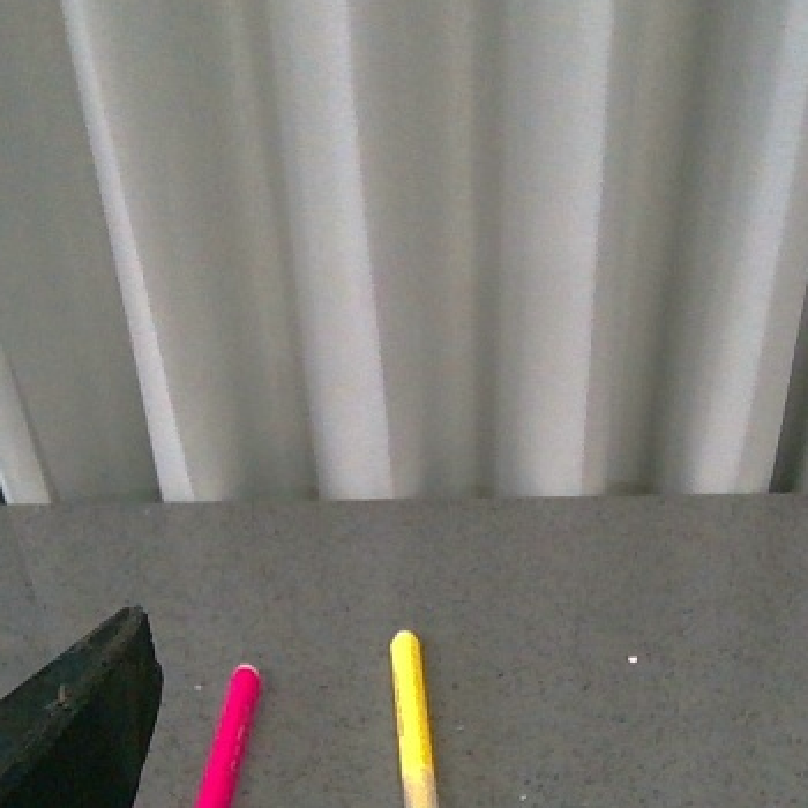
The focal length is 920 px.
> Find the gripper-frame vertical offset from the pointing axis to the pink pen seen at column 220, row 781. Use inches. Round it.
The up/down move of the end effector in its own frame that lines it up with the pink pen seen at column 220, row 781 is 11 in down.
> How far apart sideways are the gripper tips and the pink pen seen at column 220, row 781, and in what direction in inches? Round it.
To be in line with the pink pen seen at column 220, row 781, the fingertips should slide 4 in left.
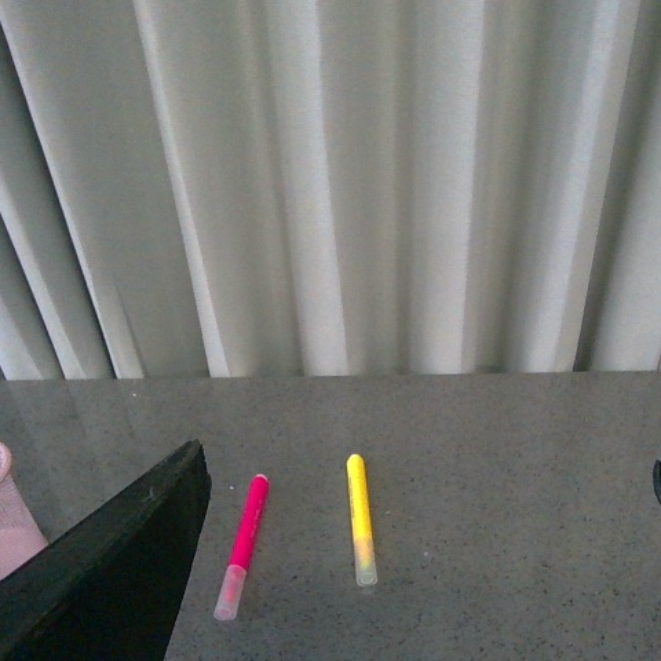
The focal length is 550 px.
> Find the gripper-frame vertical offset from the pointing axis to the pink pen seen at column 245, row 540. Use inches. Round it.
The up/down move of the end effector in its own frame that lines it up with the pink pen seen at column 245, row 540 is 11 in down.
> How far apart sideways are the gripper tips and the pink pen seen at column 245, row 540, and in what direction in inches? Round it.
To be in line with the pink pen seen at column 245, row 540, the fingertips should slide 4 in left.
